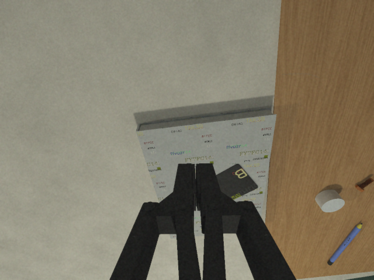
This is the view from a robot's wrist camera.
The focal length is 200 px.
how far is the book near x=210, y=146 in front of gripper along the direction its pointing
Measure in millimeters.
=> 86 mm
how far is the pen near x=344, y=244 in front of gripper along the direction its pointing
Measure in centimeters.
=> 9.6 cm
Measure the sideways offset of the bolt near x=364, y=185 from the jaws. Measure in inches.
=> right by 9.5 in
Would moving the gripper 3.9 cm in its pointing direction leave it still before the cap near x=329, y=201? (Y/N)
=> Y
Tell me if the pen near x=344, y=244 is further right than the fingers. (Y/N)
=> Y
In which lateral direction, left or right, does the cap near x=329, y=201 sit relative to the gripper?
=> right
